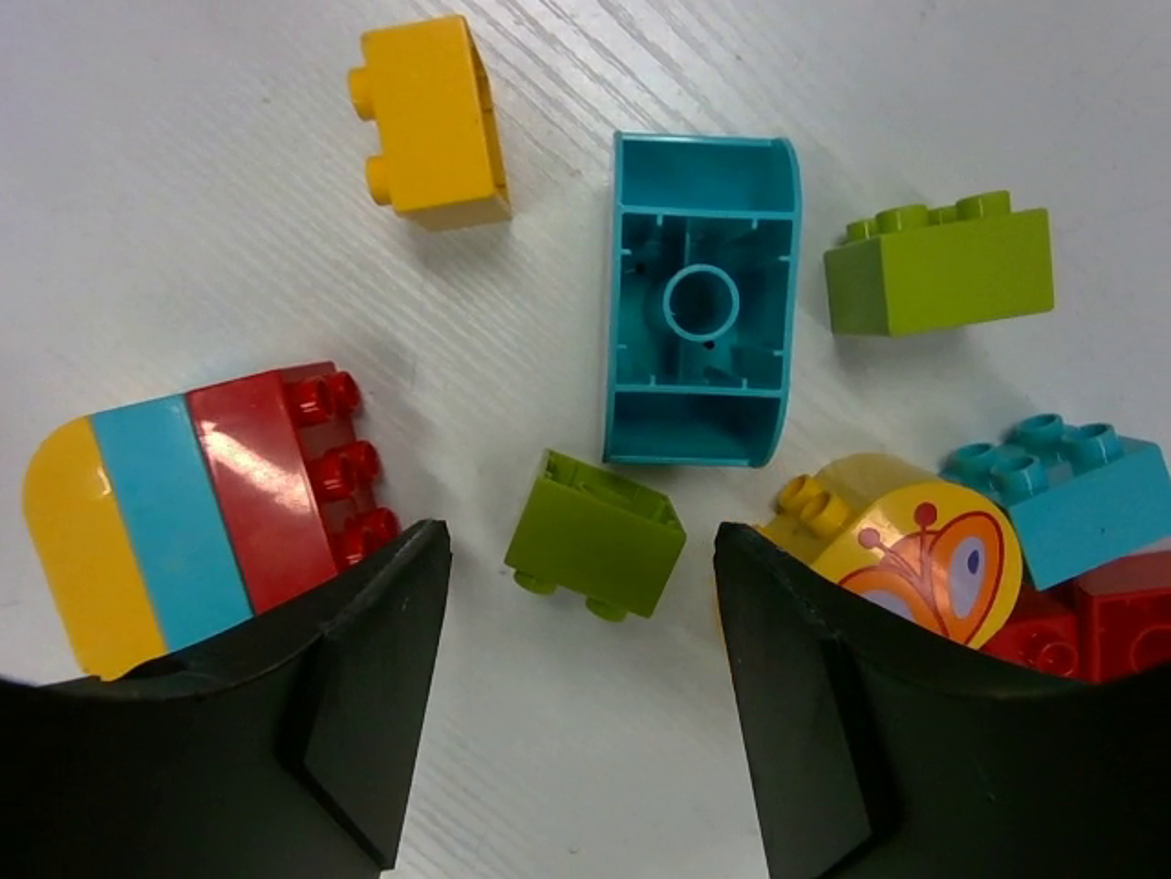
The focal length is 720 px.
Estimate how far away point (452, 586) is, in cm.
17.4
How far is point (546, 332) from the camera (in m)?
0.164
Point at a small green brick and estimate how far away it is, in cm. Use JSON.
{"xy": [599, 535], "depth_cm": 14.1}
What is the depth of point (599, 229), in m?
0.161
